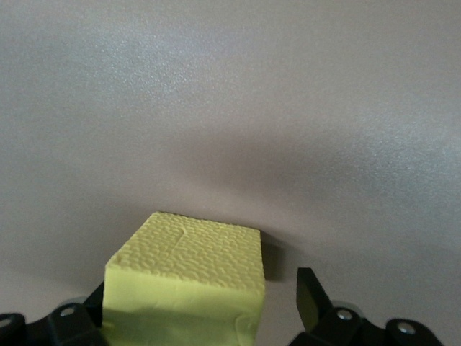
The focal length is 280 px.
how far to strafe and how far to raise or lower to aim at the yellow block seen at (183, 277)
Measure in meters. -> 0.007 left, 0.031 up
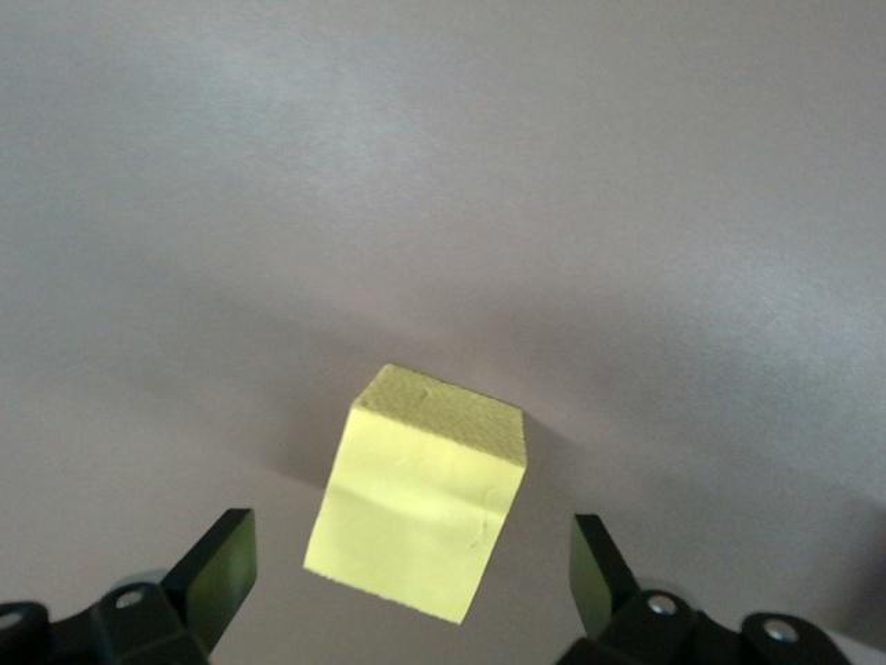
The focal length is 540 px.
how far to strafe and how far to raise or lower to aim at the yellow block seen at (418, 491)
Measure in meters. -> 0.001 right, 0.011 up
